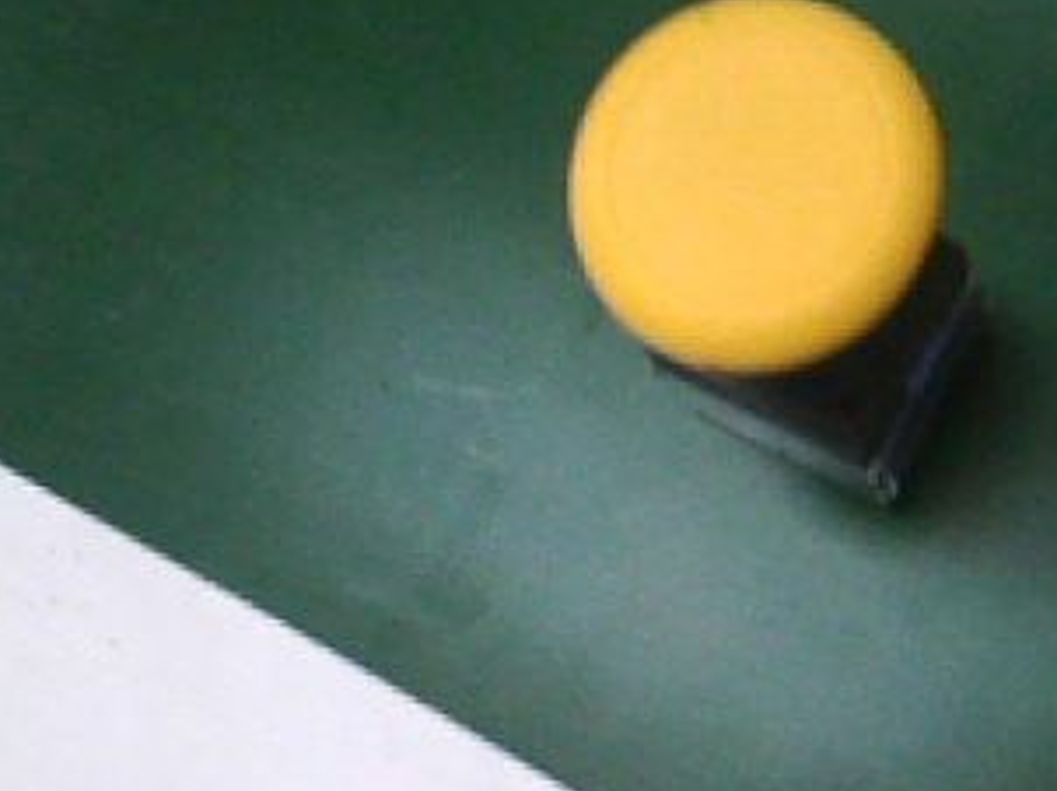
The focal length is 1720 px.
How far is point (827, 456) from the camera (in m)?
0.22
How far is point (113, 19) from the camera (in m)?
0.28
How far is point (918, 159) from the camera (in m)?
0.15
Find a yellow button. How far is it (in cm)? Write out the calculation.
Pixel: (757, 148)
Edge pixels: (572, 183), (943, 183)
Size in pixels = 943 − 572 = 371 px
True size ≈ 3.4 cm
Distance = focal length × true size / size in pixels = 1720 × 3.4 / 371 = 15.8 cm
